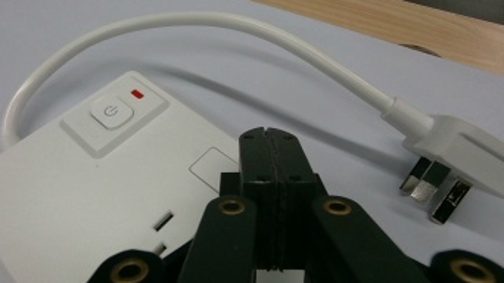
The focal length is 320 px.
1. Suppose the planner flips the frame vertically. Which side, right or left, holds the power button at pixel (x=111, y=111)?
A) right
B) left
B
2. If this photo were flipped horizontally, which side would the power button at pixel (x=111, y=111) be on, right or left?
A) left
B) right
B
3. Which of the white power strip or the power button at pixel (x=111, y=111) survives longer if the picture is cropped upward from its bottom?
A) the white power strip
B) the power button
B
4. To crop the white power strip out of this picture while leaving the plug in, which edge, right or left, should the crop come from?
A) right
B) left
B
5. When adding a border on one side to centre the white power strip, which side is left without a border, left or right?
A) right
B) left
A
